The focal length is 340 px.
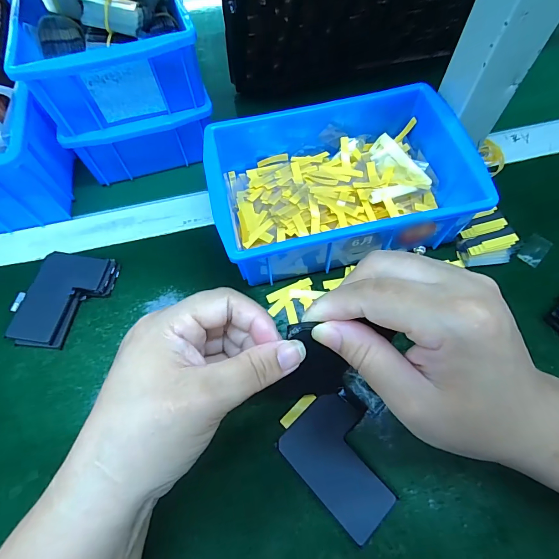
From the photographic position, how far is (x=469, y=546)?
204mm

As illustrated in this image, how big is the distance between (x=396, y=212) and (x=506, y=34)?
0.427 feet

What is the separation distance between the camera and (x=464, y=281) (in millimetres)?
138

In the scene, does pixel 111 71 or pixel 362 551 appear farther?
pixel 111 71

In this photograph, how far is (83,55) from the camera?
0.243 m

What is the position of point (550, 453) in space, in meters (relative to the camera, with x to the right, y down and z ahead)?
(0.110, 0.070, 0.138)

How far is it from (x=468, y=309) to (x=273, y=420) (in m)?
0.160

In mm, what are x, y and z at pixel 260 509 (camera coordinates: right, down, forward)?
(-12, 146, 220)

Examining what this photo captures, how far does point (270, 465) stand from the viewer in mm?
230

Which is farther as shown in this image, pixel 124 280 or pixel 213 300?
pixel 124 280

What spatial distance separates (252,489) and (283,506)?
0.072 ft

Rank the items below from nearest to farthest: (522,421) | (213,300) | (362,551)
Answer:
1. (522,421)
2. (213,300)
3. (362,551)

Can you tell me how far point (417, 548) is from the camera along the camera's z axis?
204 millimetres

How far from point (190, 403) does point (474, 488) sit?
19.8 centimetres

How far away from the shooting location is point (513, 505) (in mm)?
216

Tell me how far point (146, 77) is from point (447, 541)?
0.380m

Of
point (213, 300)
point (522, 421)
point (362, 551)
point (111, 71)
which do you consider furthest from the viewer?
point (111, 71)

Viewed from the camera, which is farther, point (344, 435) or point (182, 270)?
point (182, 270)

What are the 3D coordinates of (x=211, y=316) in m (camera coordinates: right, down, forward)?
(-0.033, 0.018, 0.170)

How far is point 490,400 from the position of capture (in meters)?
0.128

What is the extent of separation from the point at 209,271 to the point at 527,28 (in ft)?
0.921

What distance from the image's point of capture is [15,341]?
267 mm

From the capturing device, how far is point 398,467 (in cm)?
22.4
